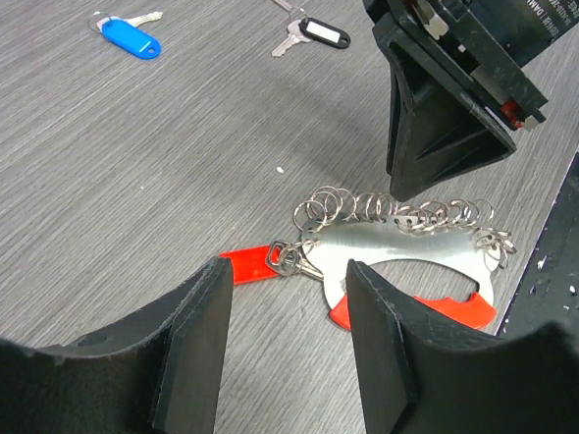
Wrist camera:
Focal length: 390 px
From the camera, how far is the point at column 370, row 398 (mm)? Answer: The camera is 108 millimeters from the point at column 370, row 398.
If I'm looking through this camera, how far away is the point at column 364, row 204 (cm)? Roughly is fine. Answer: The camera is 28 centimeters from the point at column 364, row 204.
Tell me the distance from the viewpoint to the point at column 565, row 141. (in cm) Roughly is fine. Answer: Estimated at 35 centimeters.
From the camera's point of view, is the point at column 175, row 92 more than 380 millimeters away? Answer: No
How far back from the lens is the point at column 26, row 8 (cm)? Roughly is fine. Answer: It's 30 centimeters away.
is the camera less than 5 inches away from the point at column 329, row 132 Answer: No
